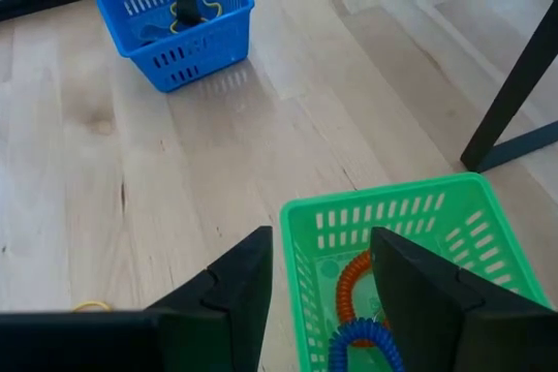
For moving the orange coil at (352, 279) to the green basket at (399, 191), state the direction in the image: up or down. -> up
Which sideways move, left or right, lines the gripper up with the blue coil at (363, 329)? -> right
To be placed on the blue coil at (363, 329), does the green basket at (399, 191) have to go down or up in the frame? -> down
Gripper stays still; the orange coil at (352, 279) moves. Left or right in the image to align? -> left
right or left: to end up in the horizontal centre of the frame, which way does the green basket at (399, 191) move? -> left
